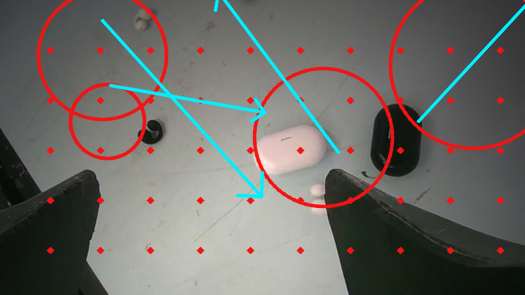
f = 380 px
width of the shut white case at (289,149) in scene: 3.8 centimeters
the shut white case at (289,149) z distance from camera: 34.7 centimeters
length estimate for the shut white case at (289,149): 6.7 centimeters
